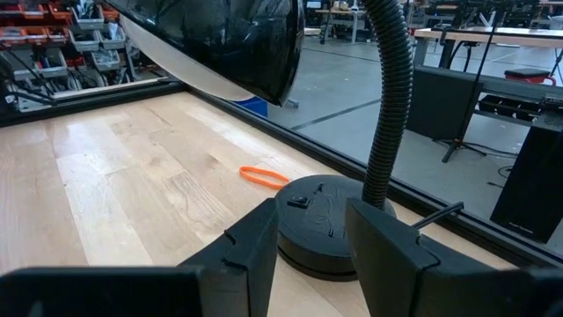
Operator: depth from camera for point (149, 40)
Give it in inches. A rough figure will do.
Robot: Roughly 6 inches.
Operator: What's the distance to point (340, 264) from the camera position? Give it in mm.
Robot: I'd say 238 millimetres.
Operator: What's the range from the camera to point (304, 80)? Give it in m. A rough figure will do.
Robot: It's 3.94 metres away.
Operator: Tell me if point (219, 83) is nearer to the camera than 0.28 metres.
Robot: yes
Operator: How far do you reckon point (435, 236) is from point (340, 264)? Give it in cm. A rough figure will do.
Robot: Around 12 centimetres, point to point.
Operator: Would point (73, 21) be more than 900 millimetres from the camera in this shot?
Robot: yes
